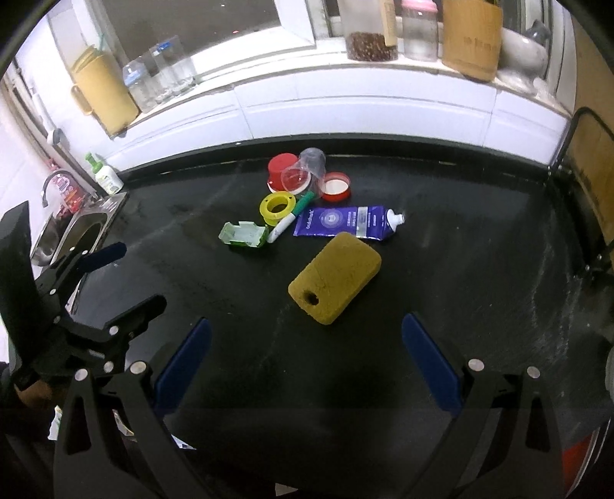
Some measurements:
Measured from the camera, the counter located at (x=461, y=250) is 10.9 inches away.
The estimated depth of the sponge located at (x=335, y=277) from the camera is 10.3 inches.
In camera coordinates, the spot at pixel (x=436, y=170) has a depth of 14.0 inches.
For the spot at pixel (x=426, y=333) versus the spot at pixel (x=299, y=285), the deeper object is the spot at pixel (x=299, y=285).
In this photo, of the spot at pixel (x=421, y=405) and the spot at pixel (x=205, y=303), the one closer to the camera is the spot at pixel (x=421, y=405).
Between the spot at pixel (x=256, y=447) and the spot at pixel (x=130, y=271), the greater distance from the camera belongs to the spot at pixel (x=130, y=271).
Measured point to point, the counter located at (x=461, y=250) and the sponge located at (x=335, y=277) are 7.2 inches apart.
